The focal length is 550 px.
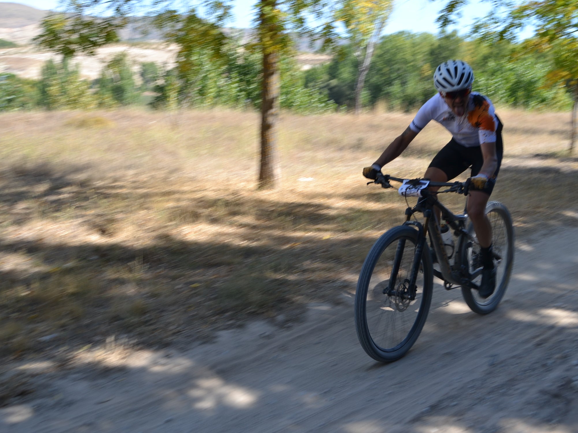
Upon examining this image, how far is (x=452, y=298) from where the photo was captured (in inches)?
198

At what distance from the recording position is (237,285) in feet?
17.7

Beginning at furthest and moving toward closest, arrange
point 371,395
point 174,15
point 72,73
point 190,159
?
point 72,73 → point 190,159 → point 174,15 → point 371,395

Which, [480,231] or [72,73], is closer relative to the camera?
[480,231]

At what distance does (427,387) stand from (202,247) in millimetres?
3982

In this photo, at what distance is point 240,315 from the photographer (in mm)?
4848

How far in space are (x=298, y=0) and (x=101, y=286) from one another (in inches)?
176

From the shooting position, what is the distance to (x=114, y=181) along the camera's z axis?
10.5 m

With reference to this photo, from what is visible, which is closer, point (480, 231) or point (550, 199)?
point (480, 231)

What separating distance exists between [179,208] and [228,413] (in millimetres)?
5494

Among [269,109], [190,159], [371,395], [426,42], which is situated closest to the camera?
[371,395]

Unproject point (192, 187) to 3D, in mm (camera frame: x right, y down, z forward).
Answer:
(-1763, -524, 10055)

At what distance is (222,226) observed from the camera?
784 centimetres

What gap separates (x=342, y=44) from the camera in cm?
842

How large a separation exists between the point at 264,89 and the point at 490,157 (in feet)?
20.1

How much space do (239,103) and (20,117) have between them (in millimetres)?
16155

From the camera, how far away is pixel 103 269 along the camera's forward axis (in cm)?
619

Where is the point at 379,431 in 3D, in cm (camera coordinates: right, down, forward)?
(52, 123, 313)

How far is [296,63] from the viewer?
44.7ft

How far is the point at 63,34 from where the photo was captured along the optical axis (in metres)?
8.10

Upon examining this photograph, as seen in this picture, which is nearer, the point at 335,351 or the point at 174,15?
the point at 335,351

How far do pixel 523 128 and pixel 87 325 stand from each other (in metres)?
19.4

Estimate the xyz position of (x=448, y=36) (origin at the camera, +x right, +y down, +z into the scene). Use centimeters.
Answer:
(381, -430, 1301)
